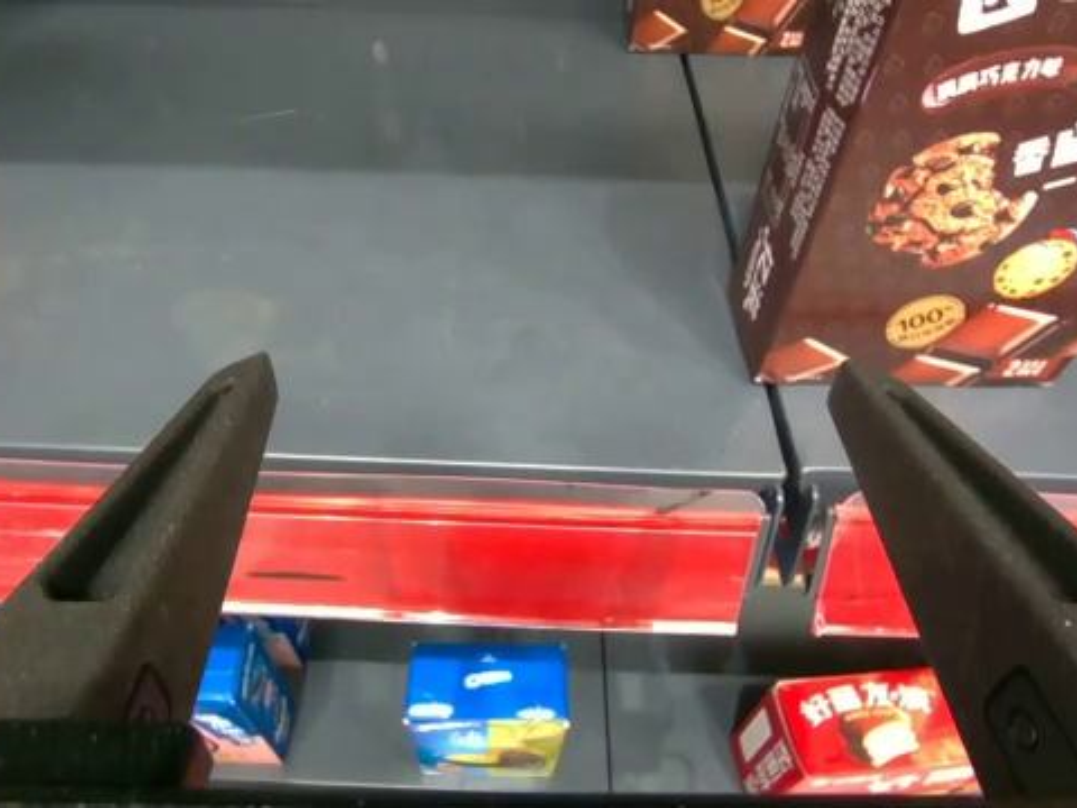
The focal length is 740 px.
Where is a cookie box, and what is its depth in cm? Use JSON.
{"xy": [488, 699], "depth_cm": 44.0}
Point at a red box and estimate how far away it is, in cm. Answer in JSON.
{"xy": [840, 732], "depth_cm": 43.7}
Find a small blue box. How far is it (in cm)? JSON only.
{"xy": [243, 719], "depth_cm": 47.0}
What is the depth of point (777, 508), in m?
0.199
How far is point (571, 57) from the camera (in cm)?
35.1
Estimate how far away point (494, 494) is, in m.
0.198
